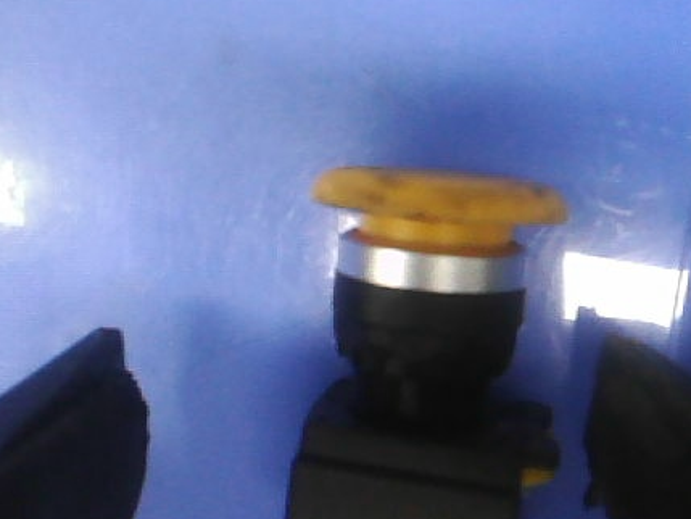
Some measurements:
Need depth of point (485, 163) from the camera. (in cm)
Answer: ~12.6 cm
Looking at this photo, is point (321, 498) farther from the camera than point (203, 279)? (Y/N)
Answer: N
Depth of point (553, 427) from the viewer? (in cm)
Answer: ~12.7 cm
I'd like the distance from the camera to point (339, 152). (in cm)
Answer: ~12.9 cm
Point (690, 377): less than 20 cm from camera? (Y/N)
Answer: Y
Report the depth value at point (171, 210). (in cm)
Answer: ~13.6 cm
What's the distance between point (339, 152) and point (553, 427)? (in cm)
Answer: ~5.6 cm
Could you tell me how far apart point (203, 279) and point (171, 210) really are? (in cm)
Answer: ~1.3 cm
